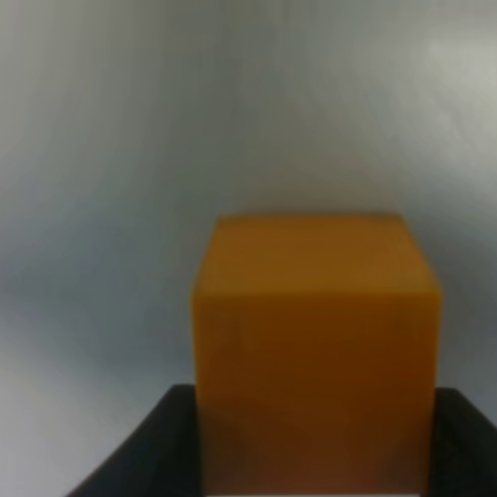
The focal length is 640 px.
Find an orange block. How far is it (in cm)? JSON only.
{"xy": [316, 307], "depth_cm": 10.5}
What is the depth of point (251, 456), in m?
0.112
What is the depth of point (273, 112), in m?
0.132
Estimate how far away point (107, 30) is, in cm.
12.9
